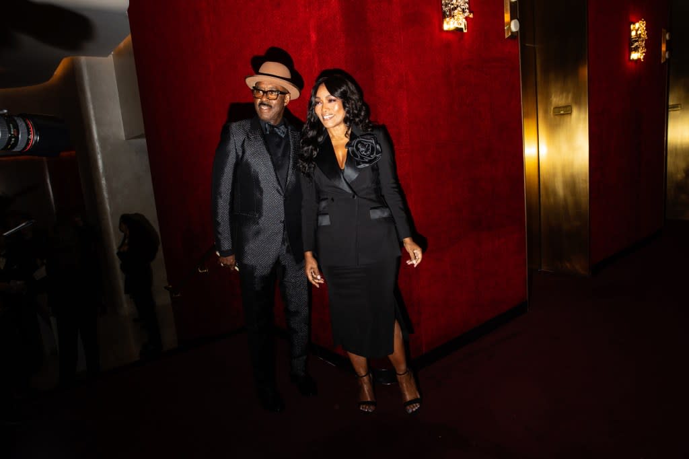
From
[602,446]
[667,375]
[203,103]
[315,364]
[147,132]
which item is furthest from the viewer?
[147,132]

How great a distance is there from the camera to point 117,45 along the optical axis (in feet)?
20.7

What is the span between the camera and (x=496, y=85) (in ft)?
9.78

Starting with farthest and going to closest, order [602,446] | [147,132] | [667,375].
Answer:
[147,132] → [667,375] → [602,446]

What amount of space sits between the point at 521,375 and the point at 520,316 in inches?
35.0

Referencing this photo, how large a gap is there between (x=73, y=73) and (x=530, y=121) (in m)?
6.64

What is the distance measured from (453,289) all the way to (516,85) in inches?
58.6

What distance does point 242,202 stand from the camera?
2.29 metres

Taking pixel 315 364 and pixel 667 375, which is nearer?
pixel 667 375

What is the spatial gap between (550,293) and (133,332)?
586 cm

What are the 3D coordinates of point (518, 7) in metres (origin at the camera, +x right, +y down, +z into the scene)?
(1.13, -1.44, 2.96)

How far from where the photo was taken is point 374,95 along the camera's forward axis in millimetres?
2410

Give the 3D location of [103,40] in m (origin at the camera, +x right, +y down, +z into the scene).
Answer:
(-3.15, -2.47, 5.96)

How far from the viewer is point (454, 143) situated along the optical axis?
2.73 meters

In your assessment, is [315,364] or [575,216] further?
[575,216]

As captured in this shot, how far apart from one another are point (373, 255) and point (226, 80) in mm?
2084

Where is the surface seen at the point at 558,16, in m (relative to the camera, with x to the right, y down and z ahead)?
(1.80, -1.79, 3.83)

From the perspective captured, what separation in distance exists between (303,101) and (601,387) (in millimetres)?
2248

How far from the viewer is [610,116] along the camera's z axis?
413 cm

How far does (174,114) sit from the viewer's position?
435cm

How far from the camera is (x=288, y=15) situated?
2.65 metres

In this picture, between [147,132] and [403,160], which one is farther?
[147,132]

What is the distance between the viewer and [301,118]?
9.13 feet
